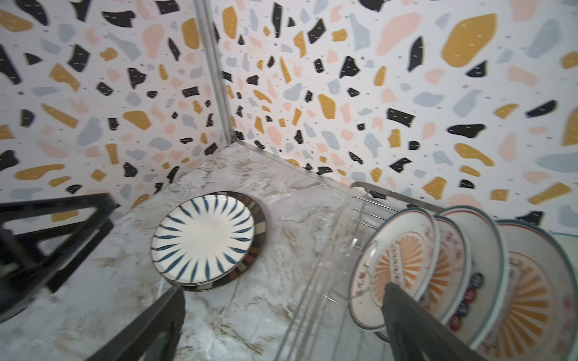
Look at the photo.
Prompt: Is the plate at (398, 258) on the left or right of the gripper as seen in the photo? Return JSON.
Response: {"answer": "right"}

